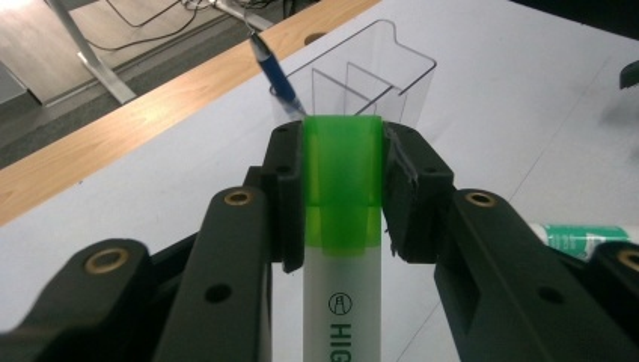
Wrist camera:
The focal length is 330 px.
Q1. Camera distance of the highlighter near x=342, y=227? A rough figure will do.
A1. 10 centimeters

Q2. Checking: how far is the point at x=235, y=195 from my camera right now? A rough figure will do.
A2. 8 centimeters

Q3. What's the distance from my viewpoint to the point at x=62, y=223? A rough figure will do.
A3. 27 centimeters

